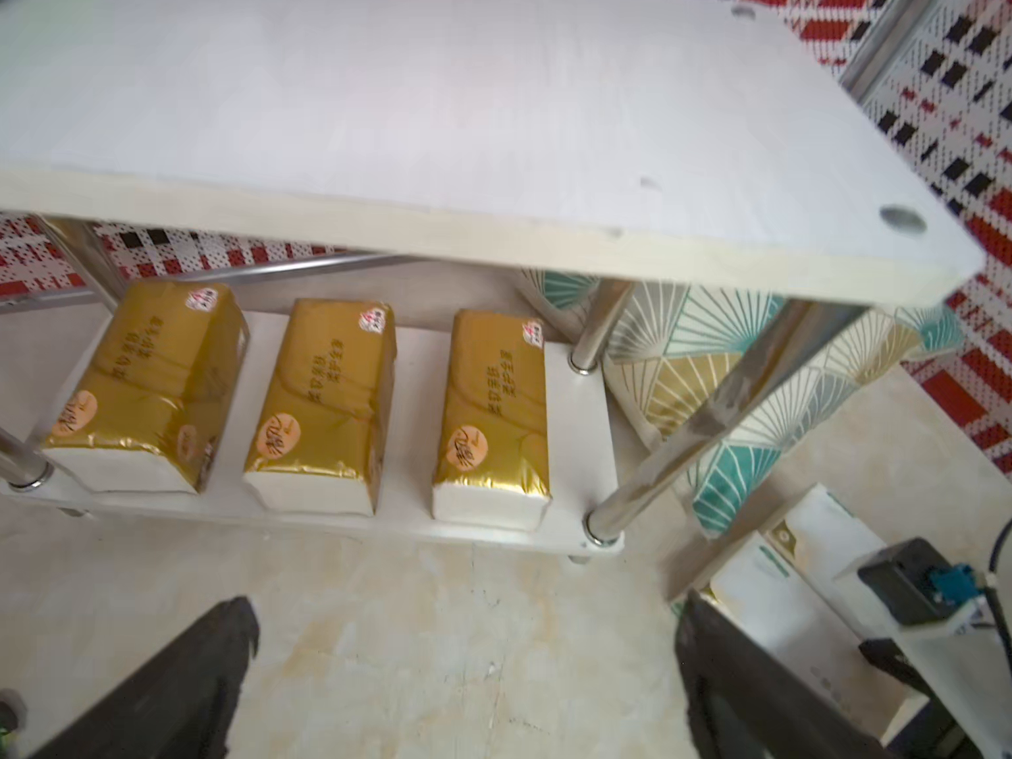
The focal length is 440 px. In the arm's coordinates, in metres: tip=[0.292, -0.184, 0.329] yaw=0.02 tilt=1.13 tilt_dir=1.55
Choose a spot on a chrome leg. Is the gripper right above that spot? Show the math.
Chrome leg: pixel (808, 323)
Going straight down, the gripper lands at: (417, 707)
Gap right in the picture ~ 0.128 m
Gap up in the picture ~ 0.093 m
Picture right, in the arm's axes = (cos(yaw), sin(yaw)) = (cos(0.02), sin(0.02)) = (1.000, 0.020)
Picture up, in the arm's axes = (-sin(yaw), cos(yaw)) = (-0.020, 1.000)
Move = gap right * picture right + gap up * picture up = 0.128 * (1.000, 0.020) + 0.093 * (-0.020, 1.000) = (0.126, 0.096) m
Goal = tip + move = (0.292, -0.184) + (0.126, 0.096) = (0.418, -0.088) m
Length of the move = sqrt(0.126**2 + 0.096**2) = 0.158 m
Lined up (within 0.02 m)? 0.158 >= 0.02, so no
